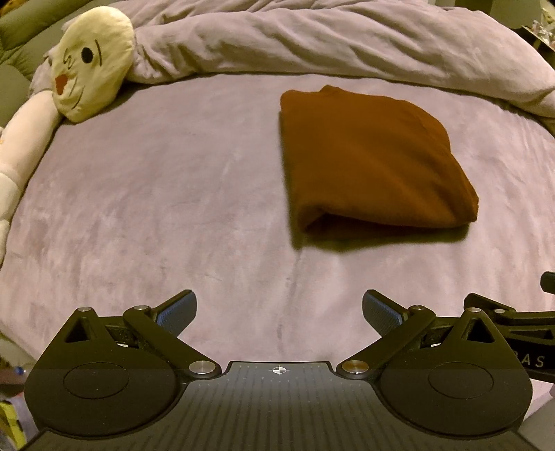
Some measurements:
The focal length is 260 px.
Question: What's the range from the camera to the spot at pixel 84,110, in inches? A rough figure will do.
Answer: 17 in

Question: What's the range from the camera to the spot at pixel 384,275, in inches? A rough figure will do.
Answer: 10 in

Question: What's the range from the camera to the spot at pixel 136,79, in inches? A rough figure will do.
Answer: 19 in

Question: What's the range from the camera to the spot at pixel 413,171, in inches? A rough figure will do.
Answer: 10 in

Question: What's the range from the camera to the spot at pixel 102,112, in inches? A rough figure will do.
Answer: 18 in

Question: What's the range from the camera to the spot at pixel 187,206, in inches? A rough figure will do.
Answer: 12 in

